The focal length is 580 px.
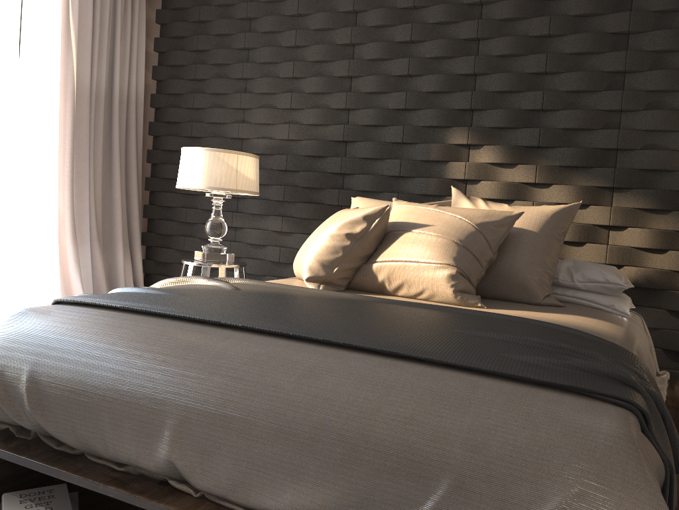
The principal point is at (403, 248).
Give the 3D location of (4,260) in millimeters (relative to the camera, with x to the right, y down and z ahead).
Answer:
(-2294, 66, 3351)

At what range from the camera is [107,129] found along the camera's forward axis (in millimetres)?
3993

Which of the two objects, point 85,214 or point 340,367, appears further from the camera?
point 85,214

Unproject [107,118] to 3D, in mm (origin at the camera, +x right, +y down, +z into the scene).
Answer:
(-2025, -893, 3994)

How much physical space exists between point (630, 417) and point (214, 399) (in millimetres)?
902

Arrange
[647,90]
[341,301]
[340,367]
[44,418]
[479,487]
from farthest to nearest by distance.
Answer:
[647,90]
[341,301]
[44,418]
[340,367]
[479,487]

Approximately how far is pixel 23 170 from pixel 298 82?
1694 millimetres

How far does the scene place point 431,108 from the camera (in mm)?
3419

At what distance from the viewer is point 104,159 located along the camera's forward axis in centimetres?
399

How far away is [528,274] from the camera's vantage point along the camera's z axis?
2467mm

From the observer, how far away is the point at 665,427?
4.59 ft

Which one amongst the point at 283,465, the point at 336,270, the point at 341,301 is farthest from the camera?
the point at 336,270

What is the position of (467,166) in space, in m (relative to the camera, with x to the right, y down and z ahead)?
(0.36, -0.47, 3.31)

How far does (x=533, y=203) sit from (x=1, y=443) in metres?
2.52

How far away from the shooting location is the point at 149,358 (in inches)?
56.9

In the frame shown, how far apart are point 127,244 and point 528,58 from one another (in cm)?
296

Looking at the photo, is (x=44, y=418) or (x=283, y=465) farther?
(x=44, y=418)

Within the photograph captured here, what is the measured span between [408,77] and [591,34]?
1.06 m

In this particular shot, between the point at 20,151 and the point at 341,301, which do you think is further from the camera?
the point at 20,151

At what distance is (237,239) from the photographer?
3.97m

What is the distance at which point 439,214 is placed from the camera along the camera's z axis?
244 centimetres

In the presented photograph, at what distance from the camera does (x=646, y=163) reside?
2.95 m

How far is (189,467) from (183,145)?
10.7 feet
